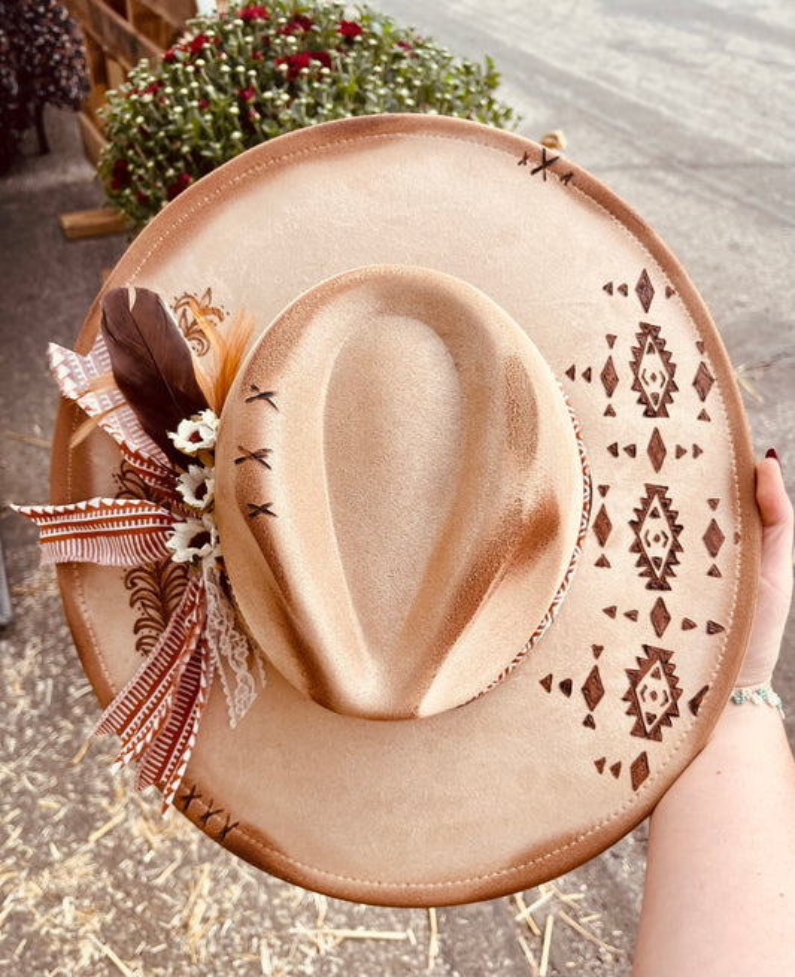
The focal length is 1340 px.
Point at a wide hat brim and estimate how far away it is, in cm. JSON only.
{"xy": [630, 569], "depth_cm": 65.3}
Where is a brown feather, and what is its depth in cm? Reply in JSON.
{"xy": [151, 364], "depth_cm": 62.5}
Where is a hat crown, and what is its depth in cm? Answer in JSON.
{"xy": [397, 489], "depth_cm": 58.1}
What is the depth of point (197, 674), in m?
0.653
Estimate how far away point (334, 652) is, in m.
0.580
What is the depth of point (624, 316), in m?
0.664
